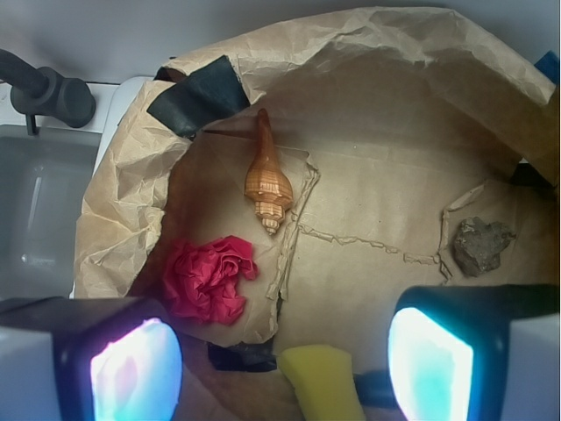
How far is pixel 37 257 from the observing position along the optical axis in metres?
0.319

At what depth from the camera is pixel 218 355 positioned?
196 mm

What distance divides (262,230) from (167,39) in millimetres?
146

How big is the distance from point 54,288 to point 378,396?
0.334 m

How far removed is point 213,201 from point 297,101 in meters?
0.093

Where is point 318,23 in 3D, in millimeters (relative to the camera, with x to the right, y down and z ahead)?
(21, -77, 112)

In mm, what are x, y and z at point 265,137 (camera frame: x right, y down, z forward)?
(-1, -54, 203)

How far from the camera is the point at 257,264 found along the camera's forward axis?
0.671 ft

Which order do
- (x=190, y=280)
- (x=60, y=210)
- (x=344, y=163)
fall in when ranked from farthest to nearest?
(x=60, y=210)
(x=344, y=163)
(x=190, y=280)

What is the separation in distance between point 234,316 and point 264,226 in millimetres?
62

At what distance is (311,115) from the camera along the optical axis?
0.673 feet

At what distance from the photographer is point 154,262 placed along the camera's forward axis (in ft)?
0.546

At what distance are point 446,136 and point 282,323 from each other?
0.567 ft

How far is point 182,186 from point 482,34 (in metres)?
0.196

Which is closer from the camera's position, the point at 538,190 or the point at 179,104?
the point at 179,104

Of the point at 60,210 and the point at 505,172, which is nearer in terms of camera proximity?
the point at 505,172

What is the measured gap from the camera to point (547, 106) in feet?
0.361

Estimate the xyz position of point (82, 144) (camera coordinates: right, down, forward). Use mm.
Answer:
(-171, -66, 260)

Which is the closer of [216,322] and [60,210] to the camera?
[216,322]

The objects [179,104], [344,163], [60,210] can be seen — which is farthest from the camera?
[60,210]

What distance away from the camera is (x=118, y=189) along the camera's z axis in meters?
0.116

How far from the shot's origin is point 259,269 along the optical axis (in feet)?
0.666

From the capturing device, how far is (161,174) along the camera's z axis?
0.124 metres
